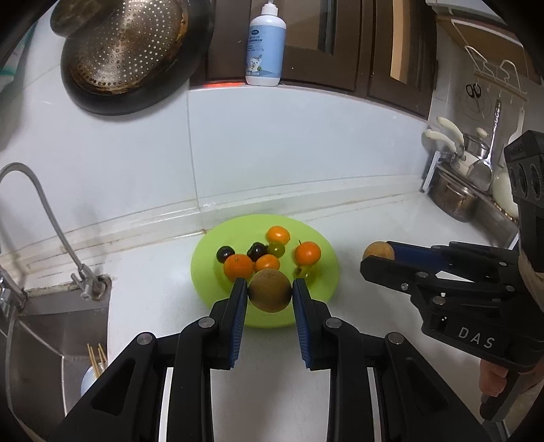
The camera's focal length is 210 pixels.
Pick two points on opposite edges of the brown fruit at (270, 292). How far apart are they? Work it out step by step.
Actual size ≈ 2.7 cm
Endpoints: (270, 268), (270, 312)
Apparent size = 312 − 268 = 44 px
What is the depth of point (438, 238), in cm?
39.3
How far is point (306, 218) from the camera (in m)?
0.42
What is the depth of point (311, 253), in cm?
29.3
